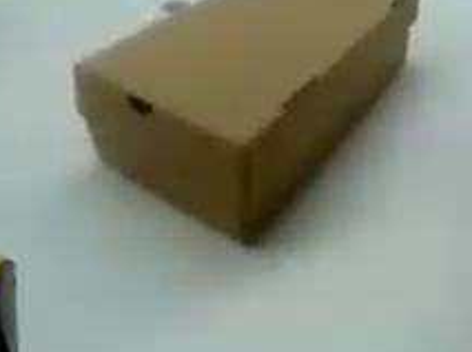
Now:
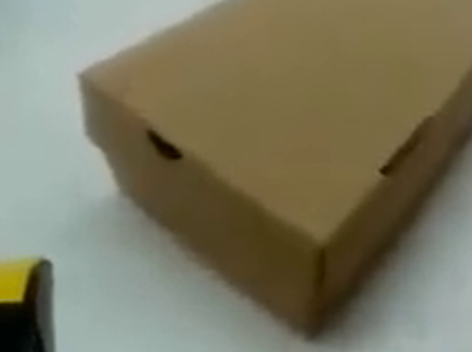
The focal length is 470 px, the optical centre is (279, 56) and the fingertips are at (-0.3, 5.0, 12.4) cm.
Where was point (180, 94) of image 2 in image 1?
[151, 70]
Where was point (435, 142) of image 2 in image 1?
[328, 98]
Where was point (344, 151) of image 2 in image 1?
[256, 98]
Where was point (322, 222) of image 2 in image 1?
[242, 130]
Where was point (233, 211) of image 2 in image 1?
[185, 141]
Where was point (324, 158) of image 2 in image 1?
[244, 101]
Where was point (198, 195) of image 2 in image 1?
[161, 139]
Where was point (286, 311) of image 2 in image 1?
[227, 226]
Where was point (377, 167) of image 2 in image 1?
[280, 103]
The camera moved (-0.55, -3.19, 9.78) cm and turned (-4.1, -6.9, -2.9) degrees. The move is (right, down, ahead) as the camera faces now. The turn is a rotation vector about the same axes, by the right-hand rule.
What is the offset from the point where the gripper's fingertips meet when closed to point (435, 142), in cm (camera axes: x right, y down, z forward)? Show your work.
Match in image 1: (328, 98)
Lens distortion: small
With the camera's turn undone = (328, 98) rotated by (4.1, 6.9, 2.9) degrees = (385, 69)
Shift in y = 69 − 142 = -73 px
Pixels from centre = 69 − 56 = 13 px
Depth = (focal length × move down − pixels from centre × move ahead) / shift = (470 × (-3.19) − 13 × 9.78) / (-73) = (-1499.3 − 127.14) / (-73) = -1626.44 / (-73) = 22.3 cm
Right of the camera ≈ 7.8 cm
Down from the camera ≈ 4.3 cm
Offset = (right, down, depth) − fingertips = (7.8, 4.3, 22.3) − (-0.3, 5.0, 12.4) = (8.1, -0.7, 9.9) cm
If I closed now, would that point be between the fingertips? no
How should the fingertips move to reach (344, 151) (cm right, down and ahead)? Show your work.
Match in image 1: (256, 98)
Lens distortion: small
With the camera's turn undone = (256, 98) rotated by (4.1, 6.9, 2.9) degrees = (311, 64)
Shift in y = 64 − 151 = -87 px
Pixels from centre = 64 − 56 = 8 px
Depth = (focal length × move down − pixels from centre × move ahead) / shift = (470 × (-3.19) − 8 × 9.78) / (-87) = (-1499.3 − 78.24) / (-87) = -1577.54 / (-87) = 18.1 cm
Right of the camera = (x − centre x) × depth / focal length = (344 − 279) × 18.1 / 470 = 2.5 cm
Down from the camera = (y − centre y) × depth / focal length = (151 − 56) × 18.1 / 470 = 3.7 cm
Offset = (right, down, depth) − fingertips = (2.5, 3.7, 18.1) − (-0.3, 5.0, 12.4) = (2.8, -1.3, 5.7) cm
If I closed now, would that point be between the fingertips? no
